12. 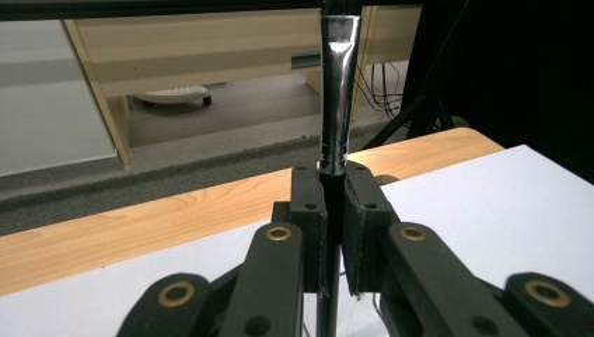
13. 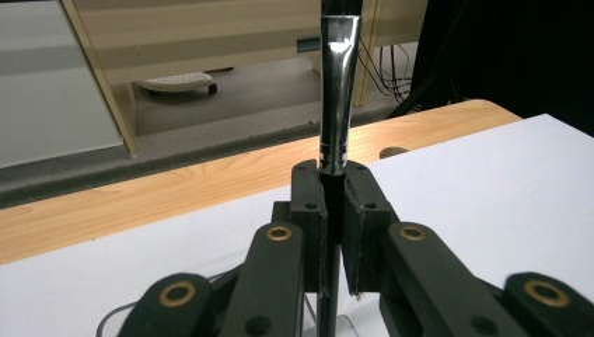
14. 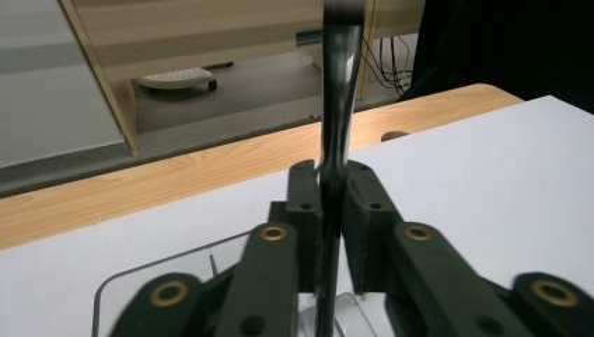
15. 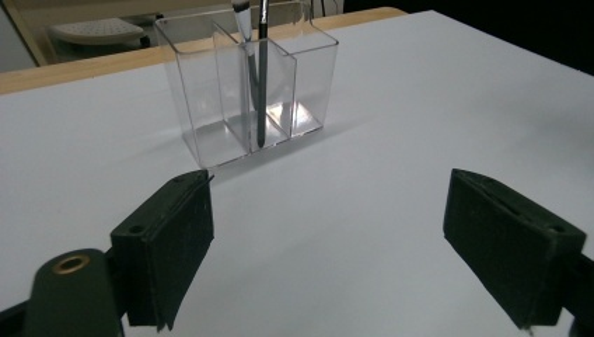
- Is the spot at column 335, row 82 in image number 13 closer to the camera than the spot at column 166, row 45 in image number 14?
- yes
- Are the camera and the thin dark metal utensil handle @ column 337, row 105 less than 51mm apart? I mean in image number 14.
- no
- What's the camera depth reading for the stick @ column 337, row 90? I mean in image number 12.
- 83mm
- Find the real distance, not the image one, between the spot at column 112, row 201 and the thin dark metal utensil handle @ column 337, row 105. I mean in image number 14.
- 312mm
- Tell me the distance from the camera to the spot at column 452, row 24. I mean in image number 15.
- 548mm
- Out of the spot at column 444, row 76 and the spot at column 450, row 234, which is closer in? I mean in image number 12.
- the spot at column 450, row 234
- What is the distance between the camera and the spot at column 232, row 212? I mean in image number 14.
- 277mm
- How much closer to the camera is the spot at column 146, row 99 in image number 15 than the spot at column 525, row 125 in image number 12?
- 797mm
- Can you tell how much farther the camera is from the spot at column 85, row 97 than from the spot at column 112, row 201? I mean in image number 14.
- 810mm
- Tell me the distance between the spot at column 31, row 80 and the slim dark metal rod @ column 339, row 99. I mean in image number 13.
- 1335mm
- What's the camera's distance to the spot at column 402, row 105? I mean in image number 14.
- 461mm
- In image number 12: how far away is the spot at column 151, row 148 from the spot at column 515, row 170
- 1463mm
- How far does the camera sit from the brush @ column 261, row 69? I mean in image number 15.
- 217mm
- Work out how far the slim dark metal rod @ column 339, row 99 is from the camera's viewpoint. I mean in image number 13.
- 85mm
